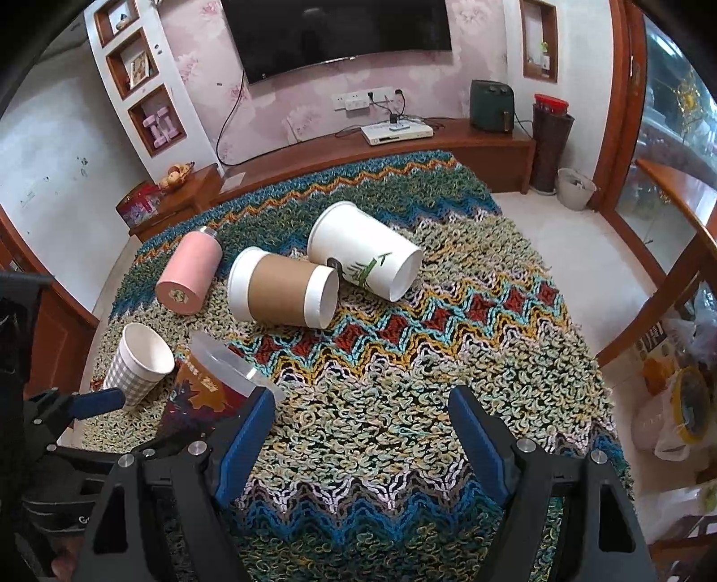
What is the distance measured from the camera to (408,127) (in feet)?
3.663

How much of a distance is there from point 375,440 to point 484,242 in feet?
0.735

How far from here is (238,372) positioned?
160 mm

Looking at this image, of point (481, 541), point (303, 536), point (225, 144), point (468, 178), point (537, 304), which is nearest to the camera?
point (481, 541)

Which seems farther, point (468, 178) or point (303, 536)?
point (468, 178)

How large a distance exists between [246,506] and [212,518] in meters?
0.174

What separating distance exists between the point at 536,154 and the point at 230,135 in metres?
1.745

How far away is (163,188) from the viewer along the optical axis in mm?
1050

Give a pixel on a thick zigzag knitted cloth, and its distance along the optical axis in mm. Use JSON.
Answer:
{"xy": [448, 381], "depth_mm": 202}

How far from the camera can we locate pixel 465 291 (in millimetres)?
244

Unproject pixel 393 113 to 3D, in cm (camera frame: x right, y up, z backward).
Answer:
(17.2, 114.6, -124.4)

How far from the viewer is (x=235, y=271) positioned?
8.41 inches

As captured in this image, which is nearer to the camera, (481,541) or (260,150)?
(481,541)

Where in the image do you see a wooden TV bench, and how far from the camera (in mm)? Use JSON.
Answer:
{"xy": [448, 143], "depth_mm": 1072}

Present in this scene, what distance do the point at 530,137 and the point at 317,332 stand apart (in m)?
1.611

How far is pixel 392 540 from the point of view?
0.475 feet

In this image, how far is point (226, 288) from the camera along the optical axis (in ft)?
0.999

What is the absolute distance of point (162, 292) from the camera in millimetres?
258

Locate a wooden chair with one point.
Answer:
(688, 195)

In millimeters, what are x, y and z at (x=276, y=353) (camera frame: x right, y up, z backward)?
(-78, -34, -241)
